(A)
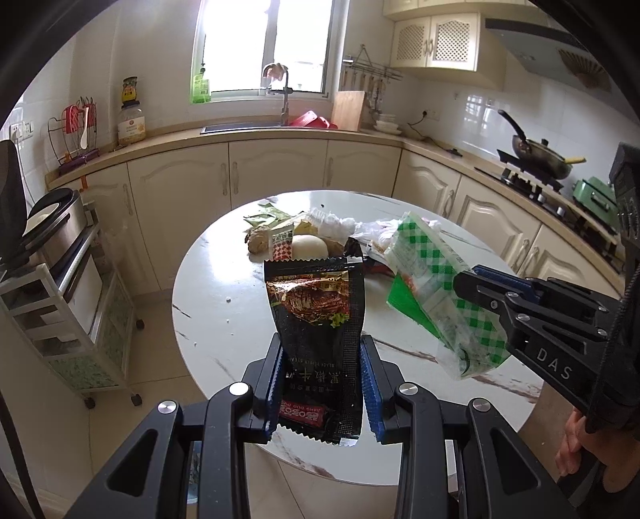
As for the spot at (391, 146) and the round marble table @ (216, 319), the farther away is the spot at (391, 146).
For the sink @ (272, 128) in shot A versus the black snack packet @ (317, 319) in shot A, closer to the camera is the black snack packet.
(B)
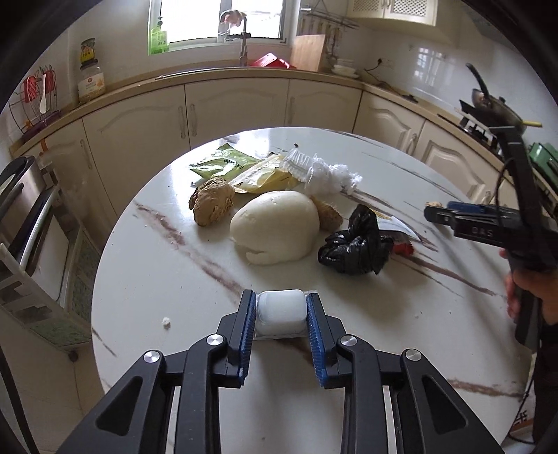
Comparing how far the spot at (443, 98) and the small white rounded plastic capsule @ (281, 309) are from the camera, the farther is the spot at (443, 98).
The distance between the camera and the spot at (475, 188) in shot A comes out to 83 centimeters.
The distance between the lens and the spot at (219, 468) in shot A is 5 centimeters.
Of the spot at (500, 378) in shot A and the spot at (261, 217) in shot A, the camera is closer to the spot at (500, 378) in shot A.
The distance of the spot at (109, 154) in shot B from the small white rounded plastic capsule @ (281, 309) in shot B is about 89 centimeters.
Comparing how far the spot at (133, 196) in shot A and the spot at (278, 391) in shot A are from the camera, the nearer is the spot at (278, 391) in shot A.
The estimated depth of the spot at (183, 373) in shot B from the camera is 6 centimeters.
